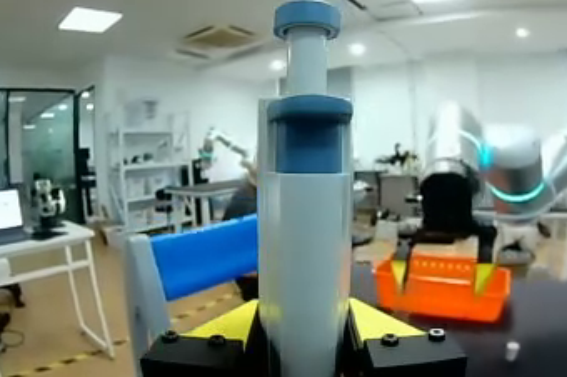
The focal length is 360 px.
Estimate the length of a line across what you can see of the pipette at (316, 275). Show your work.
Physical size ≈ 2.3 cm
Edges: (260, 275), (350, 276)
Size in pixels = √((350 - 260)² + (276 - 275)²) = 90 px
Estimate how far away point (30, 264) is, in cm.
280.4
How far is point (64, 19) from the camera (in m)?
2.84
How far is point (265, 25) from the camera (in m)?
3.98
